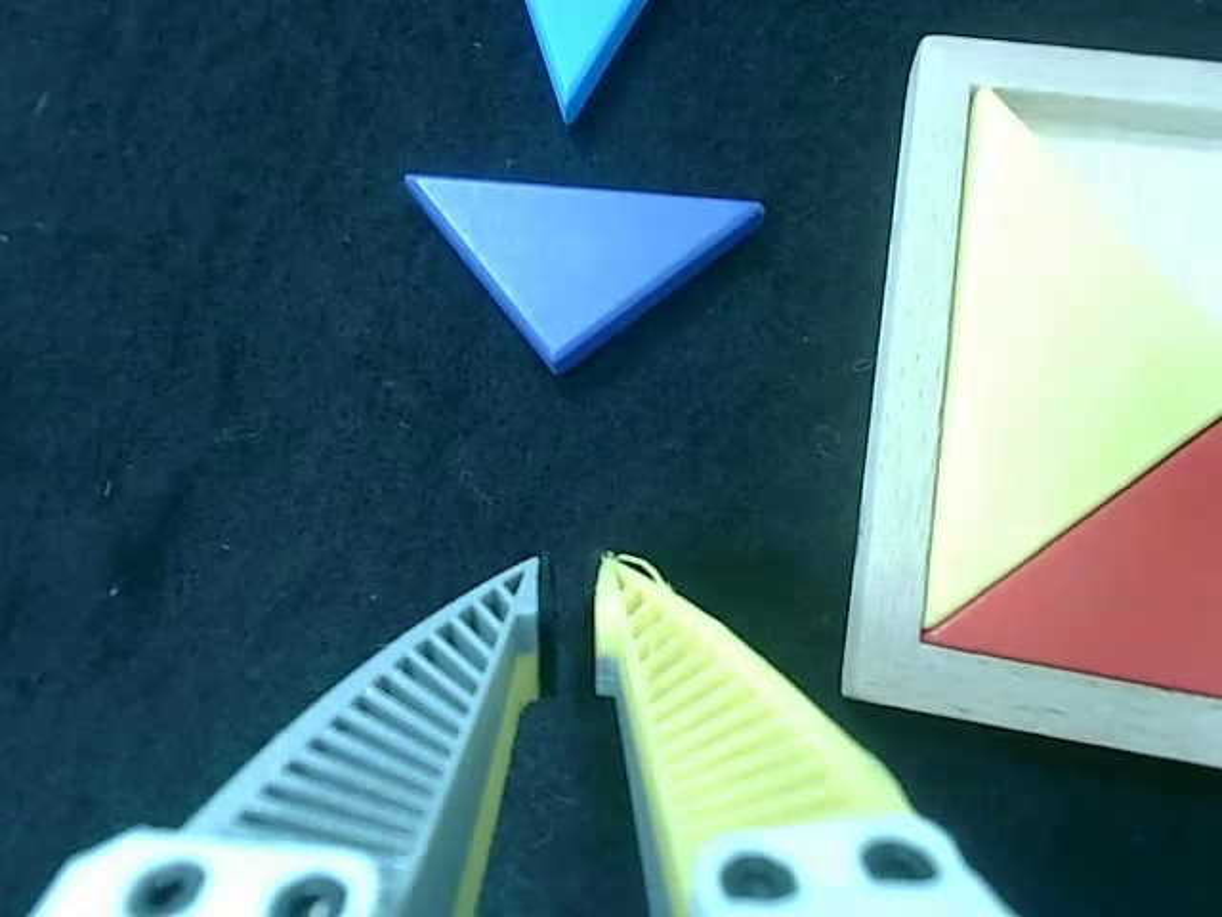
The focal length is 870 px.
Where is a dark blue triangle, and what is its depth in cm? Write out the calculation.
Location: (583, 258)
Edge pixels: (571, 365), (585, 190)
Apparent span = √((585 - 571)² + (365 - 190)²) = 176 px
Physical span ≈ 3.2 cm
Depth = focal length · physical span / apparent span = 870 · 3.2 / 176 = 15.8 cm
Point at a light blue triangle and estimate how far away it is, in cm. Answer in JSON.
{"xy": [579, 41], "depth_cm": 16.4}
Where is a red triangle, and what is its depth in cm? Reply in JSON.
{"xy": [1127, 574], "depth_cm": 13.7}
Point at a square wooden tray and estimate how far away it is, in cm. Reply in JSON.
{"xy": [890, 480], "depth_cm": 14.4}
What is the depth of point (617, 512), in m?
0.150
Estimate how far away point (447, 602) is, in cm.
14.9
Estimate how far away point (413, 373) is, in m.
0.159
